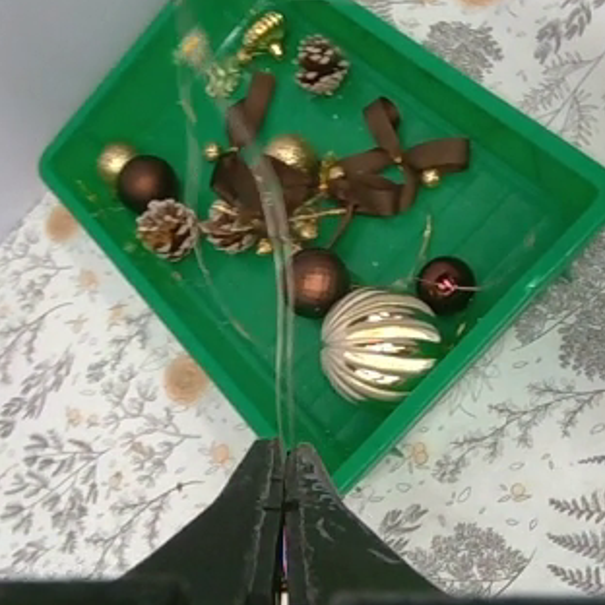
### will need to grip the brown ball located at (146, 181), how wide is it
No need to be exact.
46 millimetres

### how far away is the green tray from the camera in this shot
No need to be exact.
483 millimetres

### Please report the distance between the lens and the brown ball located at (146, 181). No need to be exact.
574 millimetres

### Where along the depth axis is the gold ball located at (287, 148), counting from the camera? No need to be exact.
529 millimetres

### What's the as-the-crow-flies distance from the green tray located at (534, 200) to the gold ball located at (287, 148)? No need to be exact.
171 millimetres

